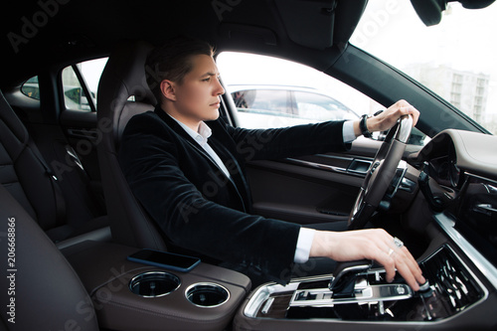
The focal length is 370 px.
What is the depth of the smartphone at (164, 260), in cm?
119.2
